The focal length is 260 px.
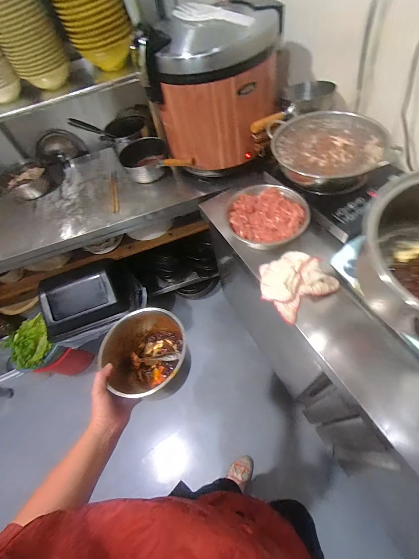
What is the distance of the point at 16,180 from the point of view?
112.7 cm

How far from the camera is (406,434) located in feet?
1.621

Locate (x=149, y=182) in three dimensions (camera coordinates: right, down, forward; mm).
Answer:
(-240, -388, 1049)

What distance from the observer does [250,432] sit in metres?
1.237

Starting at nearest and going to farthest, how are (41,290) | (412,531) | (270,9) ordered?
(270,9), (412,531), (41,290)

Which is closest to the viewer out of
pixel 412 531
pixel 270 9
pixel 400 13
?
pixel 400 13

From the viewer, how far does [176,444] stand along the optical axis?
124.9 centimetres

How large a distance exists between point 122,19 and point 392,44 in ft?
2.471

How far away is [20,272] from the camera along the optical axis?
1257mm

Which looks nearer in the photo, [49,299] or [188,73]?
[188,73]

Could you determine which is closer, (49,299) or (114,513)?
(114,513)

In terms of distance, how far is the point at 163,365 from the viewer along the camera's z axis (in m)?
0.585

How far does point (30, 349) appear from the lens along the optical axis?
129.1cm

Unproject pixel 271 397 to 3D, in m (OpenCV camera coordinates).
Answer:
(0.298, 0.561, 1.247)

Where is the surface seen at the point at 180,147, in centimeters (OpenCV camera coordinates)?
(-9.6, -43.2, 86.0)

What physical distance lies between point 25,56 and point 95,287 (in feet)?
2.473

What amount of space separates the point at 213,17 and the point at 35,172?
3.166ft

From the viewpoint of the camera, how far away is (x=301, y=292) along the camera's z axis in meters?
0.640

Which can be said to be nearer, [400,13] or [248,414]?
[400,13]

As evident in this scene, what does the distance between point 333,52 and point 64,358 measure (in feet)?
5.782

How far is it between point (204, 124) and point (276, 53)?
0.940 ft

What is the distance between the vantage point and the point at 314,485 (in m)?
1.059

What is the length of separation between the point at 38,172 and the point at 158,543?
1432 mm
